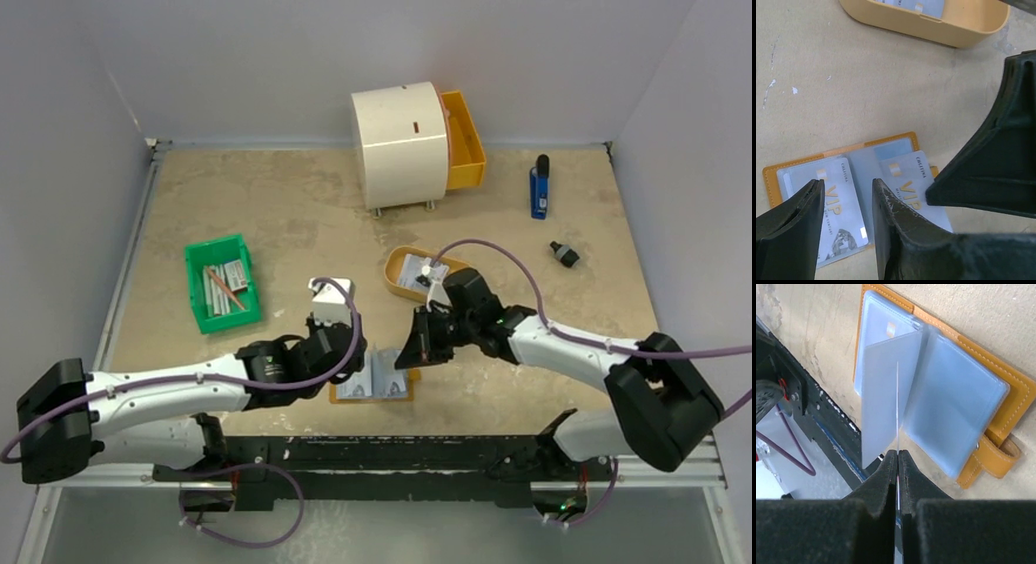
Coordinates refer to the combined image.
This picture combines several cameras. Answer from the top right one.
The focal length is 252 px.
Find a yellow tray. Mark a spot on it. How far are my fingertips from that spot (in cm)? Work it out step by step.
Where the fingertips would meet: pixel (847, 184), depth ≈ 14.8 cm
Yellow tray: pixel (936, 32), depth ≈ 26.5 cm
Ahead = object depth − fingertip depth = 26.5 − 14.8 = 11.7 cm
Right of the fingertips ≈ 8.8 cm
Down from the fingertips ≈ -14.2 cm
Distance = √(ahead² + right² + down²) = √(11.7² + 8.8² + (-14.2)²) = 20.4 cm
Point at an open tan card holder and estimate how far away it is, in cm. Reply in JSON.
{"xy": [770, 175], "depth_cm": 22.9}
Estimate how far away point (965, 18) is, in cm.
30.2
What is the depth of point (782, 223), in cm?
8.0
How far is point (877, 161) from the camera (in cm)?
24.9
